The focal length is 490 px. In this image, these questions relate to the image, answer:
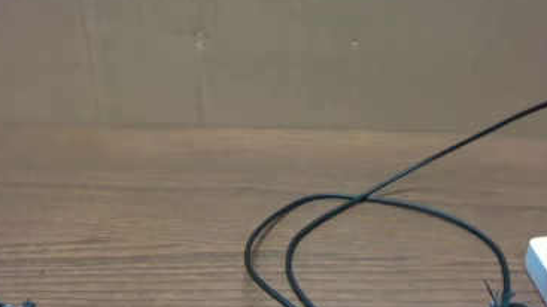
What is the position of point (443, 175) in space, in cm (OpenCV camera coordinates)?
(18.1, 2.3, 52.1)

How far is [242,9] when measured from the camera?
1.923ft

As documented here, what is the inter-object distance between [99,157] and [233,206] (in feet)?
0.670

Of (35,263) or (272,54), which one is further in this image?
(272,54)

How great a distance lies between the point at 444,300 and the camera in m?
0.355

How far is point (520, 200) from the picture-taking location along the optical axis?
0.472 meters

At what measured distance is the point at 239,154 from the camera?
1.888ft

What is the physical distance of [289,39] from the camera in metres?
0.595

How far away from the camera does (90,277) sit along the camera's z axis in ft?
1.254

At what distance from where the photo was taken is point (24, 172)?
1.800 feet

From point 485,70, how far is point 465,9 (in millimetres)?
78

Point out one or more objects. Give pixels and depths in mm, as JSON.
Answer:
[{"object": "cardboard wall", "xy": [234, 5], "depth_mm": 586}]

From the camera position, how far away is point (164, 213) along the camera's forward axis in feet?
1.526

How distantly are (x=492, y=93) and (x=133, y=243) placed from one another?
45.3 cm

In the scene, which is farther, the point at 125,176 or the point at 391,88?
the point at 391,88

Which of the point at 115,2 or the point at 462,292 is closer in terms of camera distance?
the point at 462,292

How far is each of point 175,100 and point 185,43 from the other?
0.078 meters

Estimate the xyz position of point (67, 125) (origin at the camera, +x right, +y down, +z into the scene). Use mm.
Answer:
(-287, -38, 665)
